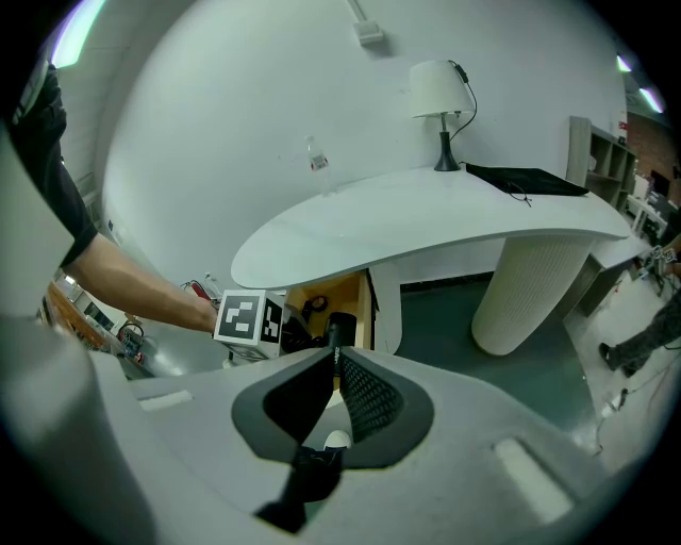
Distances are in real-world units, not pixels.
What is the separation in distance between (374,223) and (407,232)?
3.17 inches

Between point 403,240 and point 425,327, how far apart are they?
816 mm

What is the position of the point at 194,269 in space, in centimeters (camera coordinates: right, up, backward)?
(-147.0, 0.4, -132.8)

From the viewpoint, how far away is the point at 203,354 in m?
1.125

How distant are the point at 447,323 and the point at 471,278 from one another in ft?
1.198

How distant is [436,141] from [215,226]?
132.8 centimetres

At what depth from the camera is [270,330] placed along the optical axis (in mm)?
191

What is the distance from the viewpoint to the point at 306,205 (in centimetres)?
59.5

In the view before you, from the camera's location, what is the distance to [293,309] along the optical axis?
0.309 metres

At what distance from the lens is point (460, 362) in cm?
62.5

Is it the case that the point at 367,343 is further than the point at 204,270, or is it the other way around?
the point at 204,270

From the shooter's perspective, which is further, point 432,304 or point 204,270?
point 204,270

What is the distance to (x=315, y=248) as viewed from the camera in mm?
306

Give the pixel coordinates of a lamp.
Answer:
(436, 92)

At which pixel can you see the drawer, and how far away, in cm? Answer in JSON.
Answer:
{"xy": [348, 294], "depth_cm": 49.4}

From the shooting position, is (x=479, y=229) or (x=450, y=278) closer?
(x=479, y=229)

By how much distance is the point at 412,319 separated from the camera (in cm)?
90.8

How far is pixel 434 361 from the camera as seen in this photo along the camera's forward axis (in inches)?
26.99

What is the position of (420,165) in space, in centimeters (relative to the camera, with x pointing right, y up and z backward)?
(34.1, 43.3, -55.8)
